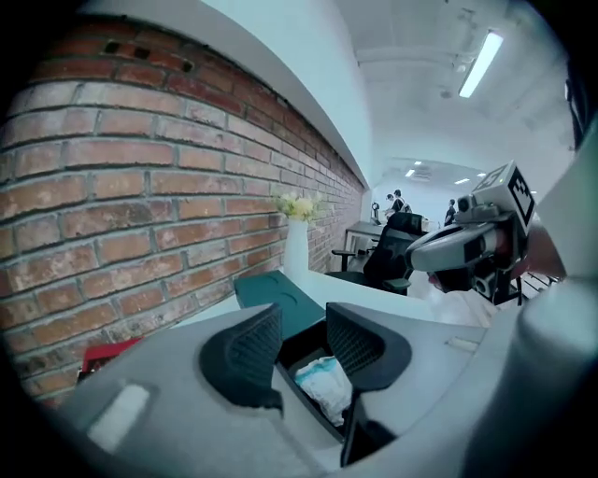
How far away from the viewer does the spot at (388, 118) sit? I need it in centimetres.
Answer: 203 cm
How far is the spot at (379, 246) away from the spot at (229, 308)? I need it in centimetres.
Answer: 131 cm
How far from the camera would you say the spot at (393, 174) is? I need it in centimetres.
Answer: 429 cm
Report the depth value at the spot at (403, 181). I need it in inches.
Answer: 168 in
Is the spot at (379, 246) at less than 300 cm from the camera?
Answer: yes
